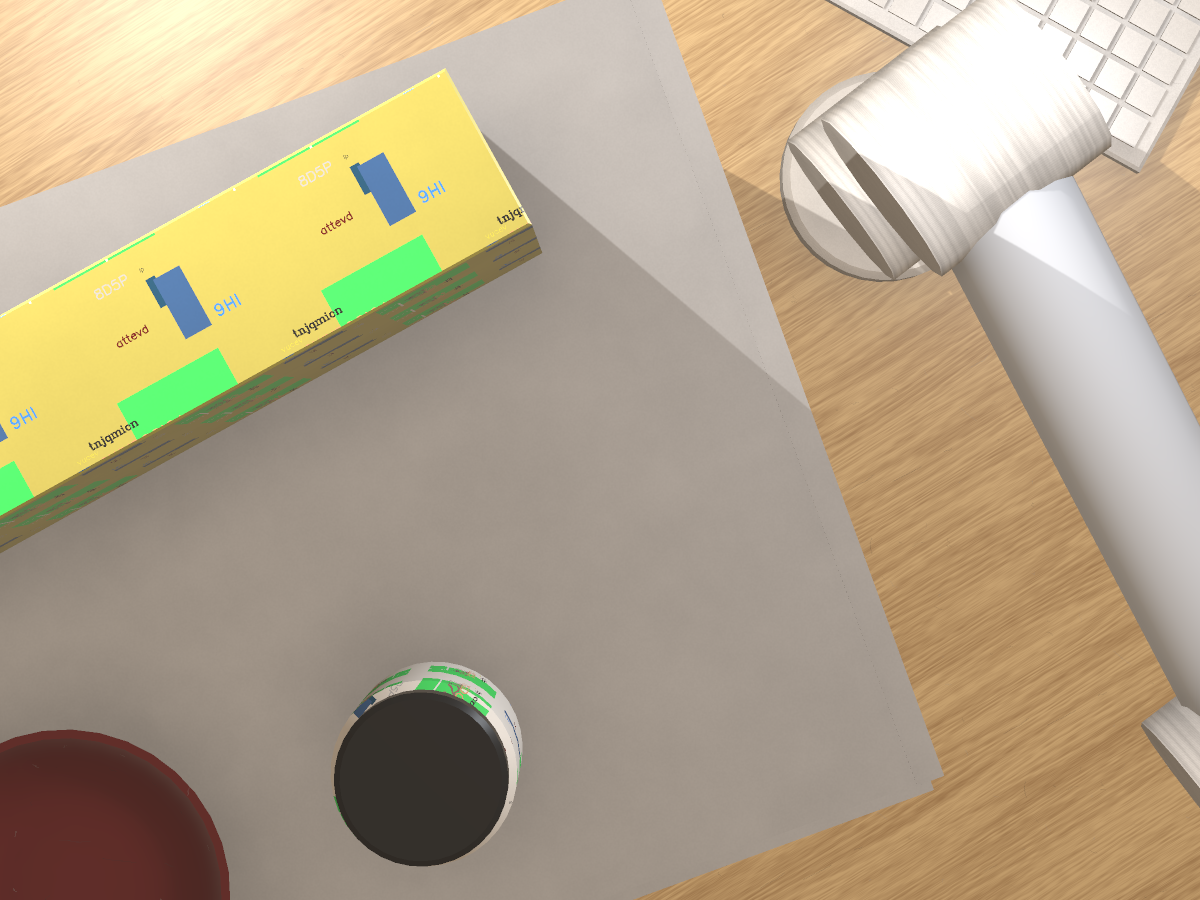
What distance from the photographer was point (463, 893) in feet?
3.956

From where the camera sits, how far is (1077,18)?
1.813 metres

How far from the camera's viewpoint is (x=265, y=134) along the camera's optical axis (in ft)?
3.944

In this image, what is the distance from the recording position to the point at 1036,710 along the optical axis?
1.835m

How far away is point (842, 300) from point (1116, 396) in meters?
0.388

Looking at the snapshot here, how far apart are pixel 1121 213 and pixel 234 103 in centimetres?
47.8

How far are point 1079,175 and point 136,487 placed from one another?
77.1 centimetres

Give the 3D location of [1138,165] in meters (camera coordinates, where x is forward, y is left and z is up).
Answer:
(1.817, -0.286, 0.151)

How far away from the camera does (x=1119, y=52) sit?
181.3 centimetres

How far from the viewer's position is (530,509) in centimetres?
120.4

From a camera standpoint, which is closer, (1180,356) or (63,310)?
(63,310)

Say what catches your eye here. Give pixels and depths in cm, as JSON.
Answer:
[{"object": "jar", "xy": [427, 764], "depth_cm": 109.9}]

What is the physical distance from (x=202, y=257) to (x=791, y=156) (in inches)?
32.39

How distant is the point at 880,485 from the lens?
183.3 cm

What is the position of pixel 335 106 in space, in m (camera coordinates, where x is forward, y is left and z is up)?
(1.202, 0.093, 0.121)

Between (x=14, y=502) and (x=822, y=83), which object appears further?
(x=822, y=83)

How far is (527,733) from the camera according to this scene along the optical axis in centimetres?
120.5
